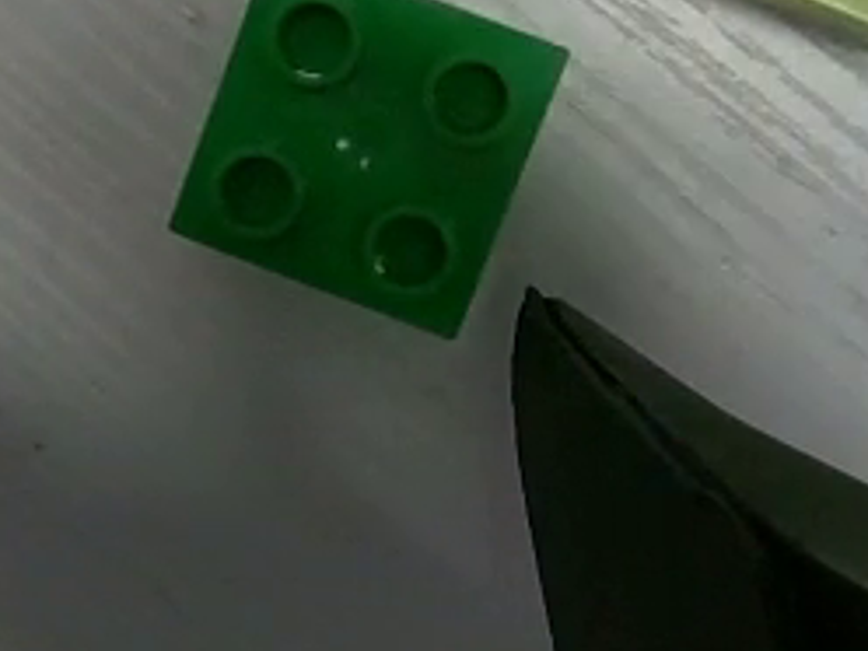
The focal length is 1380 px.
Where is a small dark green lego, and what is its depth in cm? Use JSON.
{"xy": [372, 120], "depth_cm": 13.5}
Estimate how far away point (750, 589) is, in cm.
8.2
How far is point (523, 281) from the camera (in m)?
0.15
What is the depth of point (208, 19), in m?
0.16
